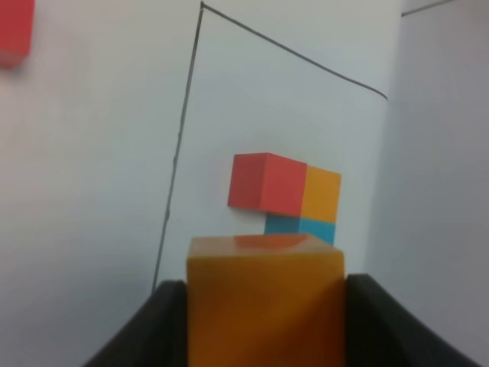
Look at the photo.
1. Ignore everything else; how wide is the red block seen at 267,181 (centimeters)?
3.9 cm or so.
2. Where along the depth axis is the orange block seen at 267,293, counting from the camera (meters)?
Depth: 0.120 m.
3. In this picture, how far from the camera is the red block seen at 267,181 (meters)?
About 0.324 m.
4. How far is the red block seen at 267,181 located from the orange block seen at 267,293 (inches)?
It comes to 8.1 in.
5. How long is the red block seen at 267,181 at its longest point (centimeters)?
About 5.5 cm.
